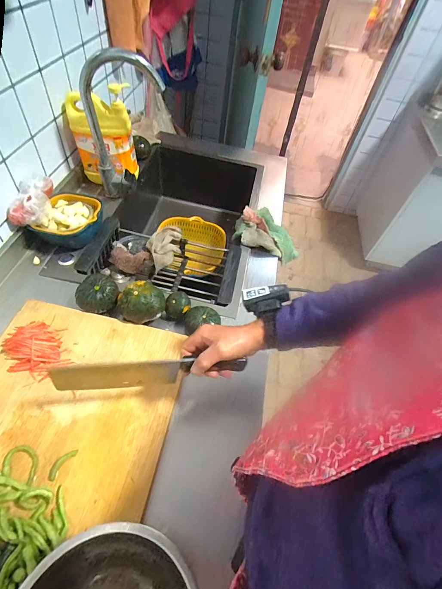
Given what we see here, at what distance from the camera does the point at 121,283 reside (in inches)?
30.89

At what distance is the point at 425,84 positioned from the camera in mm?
1785

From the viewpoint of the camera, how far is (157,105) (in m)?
1.288

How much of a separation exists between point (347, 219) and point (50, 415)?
2.442 metres

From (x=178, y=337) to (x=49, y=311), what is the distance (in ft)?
0.860

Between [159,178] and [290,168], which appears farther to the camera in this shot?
[290,168]

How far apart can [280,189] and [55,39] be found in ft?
2.601

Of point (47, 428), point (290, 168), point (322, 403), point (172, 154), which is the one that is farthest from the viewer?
point (290, 168)

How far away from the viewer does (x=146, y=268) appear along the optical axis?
79.1 centimetres

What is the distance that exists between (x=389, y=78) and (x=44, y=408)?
2.283m

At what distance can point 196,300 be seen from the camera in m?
0.696

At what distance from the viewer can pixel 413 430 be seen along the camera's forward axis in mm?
165

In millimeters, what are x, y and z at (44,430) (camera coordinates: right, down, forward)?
(-277, 213, 482)

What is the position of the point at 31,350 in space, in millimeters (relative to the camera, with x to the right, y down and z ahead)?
(-331, 97, 535)

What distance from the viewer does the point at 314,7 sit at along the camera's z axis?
1.675 meters

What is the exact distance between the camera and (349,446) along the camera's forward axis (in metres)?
0.194

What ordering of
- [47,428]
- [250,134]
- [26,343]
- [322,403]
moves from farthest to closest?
[250,134], [26,343], [47,428], [322,403]

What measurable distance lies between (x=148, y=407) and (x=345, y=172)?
225.4cm

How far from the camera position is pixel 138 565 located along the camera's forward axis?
351 mm

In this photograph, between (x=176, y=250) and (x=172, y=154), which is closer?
(x=176, y=250)

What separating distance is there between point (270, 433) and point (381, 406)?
0.106 metres

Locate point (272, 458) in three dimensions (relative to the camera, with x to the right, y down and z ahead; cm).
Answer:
(3.9, 12.4, 23.2)

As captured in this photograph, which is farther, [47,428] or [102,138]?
[102,138]
